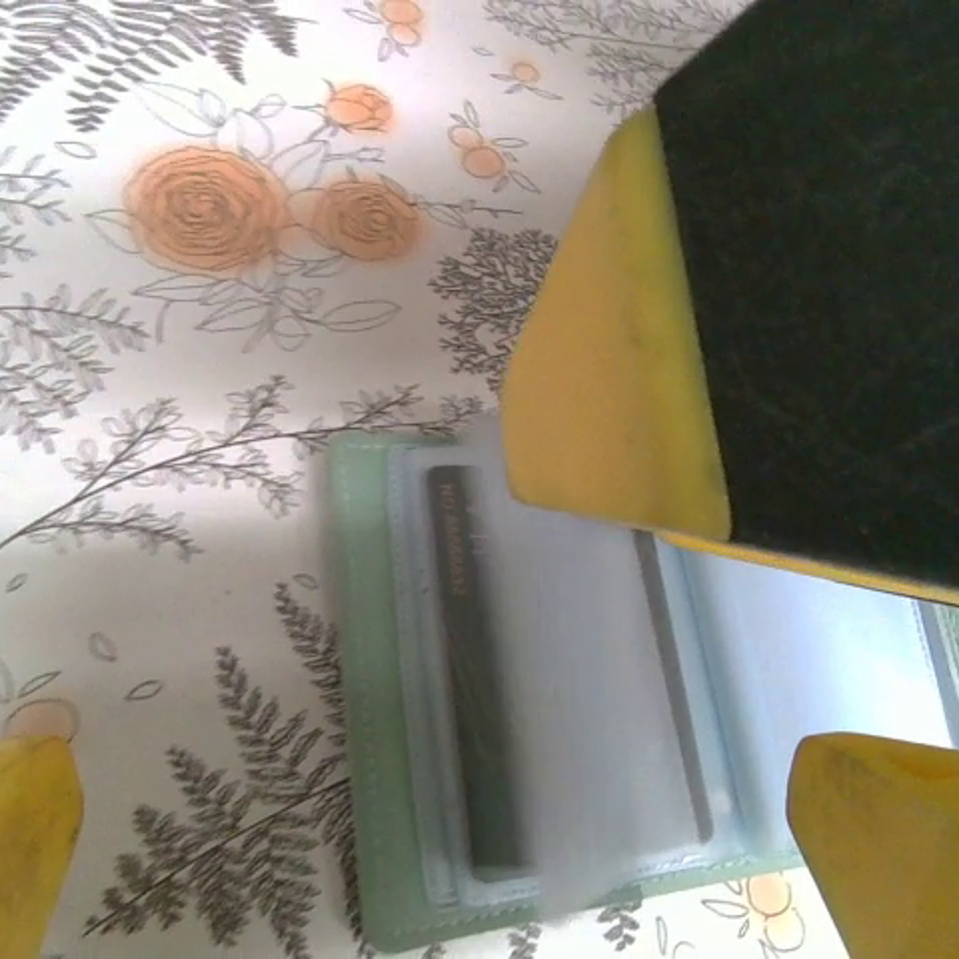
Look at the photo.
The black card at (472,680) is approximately 11 mm in width.
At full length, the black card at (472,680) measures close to 84 mm.
